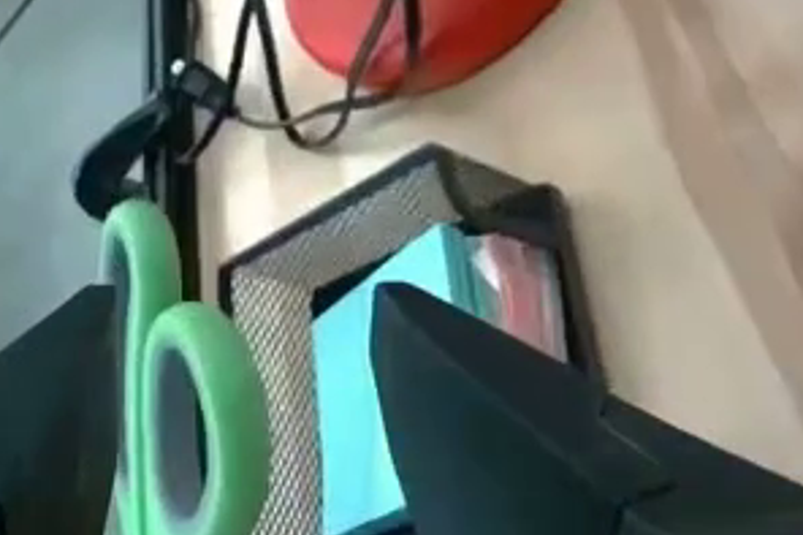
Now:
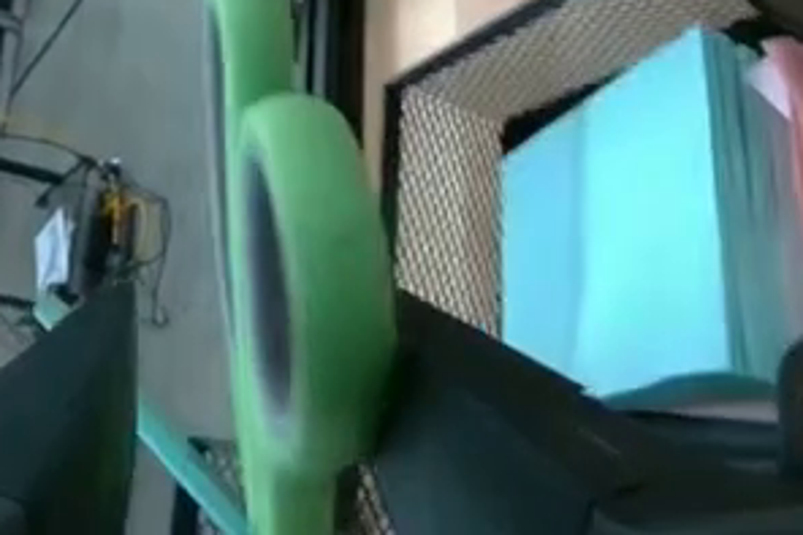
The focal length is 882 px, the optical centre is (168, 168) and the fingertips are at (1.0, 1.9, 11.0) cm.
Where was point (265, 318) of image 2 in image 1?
[164, 461]
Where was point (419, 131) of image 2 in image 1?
[247, 302]
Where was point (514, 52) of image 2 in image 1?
[314, 241]
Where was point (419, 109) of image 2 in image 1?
[246, 284]
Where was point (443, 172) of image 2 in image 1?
[269, 333]
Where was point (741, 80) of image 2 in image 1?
[469, 261]
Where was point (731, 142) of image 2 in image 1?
[465, 305]
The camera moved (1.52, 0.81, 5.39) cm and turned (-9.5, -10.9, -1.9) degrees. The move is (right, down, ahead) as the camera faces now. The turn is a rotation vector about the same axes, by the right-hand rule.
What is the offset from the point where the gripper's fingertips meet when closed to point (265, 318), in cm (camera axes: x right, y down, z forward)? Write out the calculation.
Same point in image 1: (164, 461)
Lens distortion: small
Without the rotation = (164, 461) rotated by (9.5, 10.9, 1.9) degrees = (324, 311)
Shift in x = 324 − 265 = 59 px
Pixels from centre = 324 − 168 = 156 px
Depth = (focal length × move right − pixels from centre × move ahead) ÷ shift = (882 × 1.52 − 156 × 5.39) ÷ 59 = (1340.64 − 840.84) ÷ 59 = 499.8 ÷ 59 = 8.5 cm
Right of the camera = (x − centre x) × depth ÷ focal length = (265 − 168) × 8.5 ÷ 882 = 0.9 cm
Down from the camera = (y − centre y) × depth ÷ focal length = (318 − 168) × 8.5 ÷ 882 = 1.4 cm
Offset = (right, down, depth) − fingertips = (0.9, 1.4, 8.5) − (1.0, 1.9, 11.0) = (-0.1, -0.5, -2.5) cm
Is that point where the fingertips would close? maybe
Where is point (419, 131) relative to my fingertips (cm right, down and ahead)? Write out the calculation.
Same point in image 1: (247, 302)
Lens distortion: small
Without the rotation = (247, 302) rotated by (9.5, 10.9, 1.9) degrees = (417, 162)
Shift in y = 162 − 131 = 31 px
Pixels from centre = 162 − 168 = -6 px
Depth = (focal length × move down − pixels from centre × move ahead) ÷ shift = (882 × 0.81 − (-6) × 5.39) ÷ 31 = (714.42 − (-32.34)) ÷ 31 = 746.76 ÷ 31 = 24.1 cm
Right of the camera = (x − centre x) × depth ÷ focal length = (419 − 168) × 24.1 ÷ 882 = 6.9 cm
Down from the camera = (y − centre y) × depth ÷ focal length = (131 − 168) × 24.1 ÷ 882 = -1.0 cm
Offset = (right, down, depth) − fingertips = (6.9, -1.0, 24.1) − (1.0, 1.9, 11.0) = (5.9, -2.9, 13.1) cm
Is that point where the fingertips would close? no
